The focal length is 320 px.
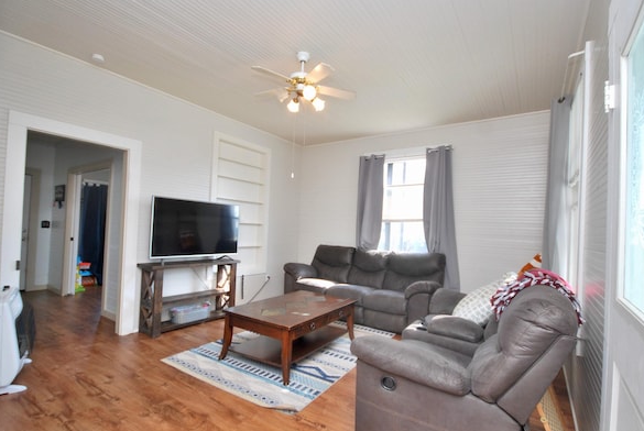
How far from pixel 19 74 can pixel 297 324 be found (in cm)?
317

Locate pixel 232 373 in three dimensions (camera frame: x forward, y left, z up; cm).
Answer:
(260, 73, -129)

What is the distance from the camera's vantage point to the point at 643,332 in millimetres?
778

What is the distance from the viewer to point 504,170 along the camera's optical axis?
403cm

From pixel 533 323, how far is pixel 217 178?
4.04 meters

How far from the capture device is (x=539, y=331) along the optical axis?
126 centimetres

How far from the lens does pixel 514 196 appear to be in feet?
13.0

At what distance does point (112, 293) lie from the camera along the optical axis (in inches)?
156

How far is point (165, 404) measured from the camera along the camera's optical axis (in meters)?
2.15

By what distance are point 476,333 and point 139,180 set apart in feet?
11.7

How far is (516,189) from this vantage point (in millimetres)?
3939

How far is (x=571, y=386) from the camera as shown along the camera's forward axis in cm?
224

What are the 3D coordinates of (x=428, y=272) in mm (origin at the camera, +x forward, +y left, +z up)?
(4144, -1386, -737)

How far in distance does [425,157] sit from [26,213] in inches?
258

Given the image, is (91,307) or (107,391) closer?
(107,391)

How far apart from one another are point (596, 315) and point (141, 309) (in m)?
3.91

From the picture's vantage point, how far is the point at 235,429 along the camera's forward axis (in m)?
1.91

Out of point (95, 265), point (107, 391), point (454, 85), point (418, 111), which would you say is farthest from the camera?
point (95, 265)

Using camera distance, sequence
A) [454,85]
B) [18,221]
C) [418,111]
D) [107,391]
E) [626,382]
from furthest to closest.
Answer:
[418,111] > [454,85] > [18,221] > [107,391] > [626,382]

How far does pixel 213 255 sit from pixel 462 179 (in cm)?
350

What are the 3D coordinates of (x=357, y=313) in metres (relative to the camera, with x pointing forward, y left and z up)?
(3.97, -0.44, -1.23)

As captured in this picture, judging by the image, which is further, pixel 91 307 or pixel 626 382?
pixel 91 307
